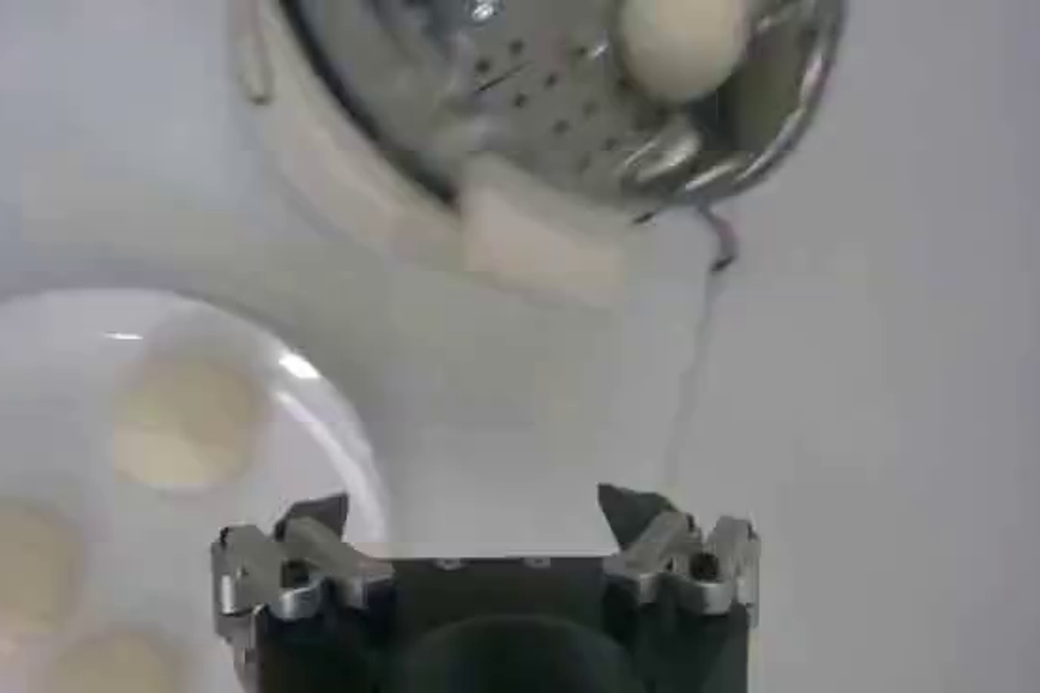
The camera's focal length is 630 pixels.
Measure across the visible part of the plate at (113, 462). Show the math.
True size ≈ 19.2 cm
Opposite edges: (113, 290), (113, 628)
Size in pixels = 628 - 290 = 338 px
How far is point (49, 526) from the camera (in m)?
0.342
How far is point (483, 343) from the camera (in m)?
0.469
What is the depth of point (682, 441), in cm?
54.8
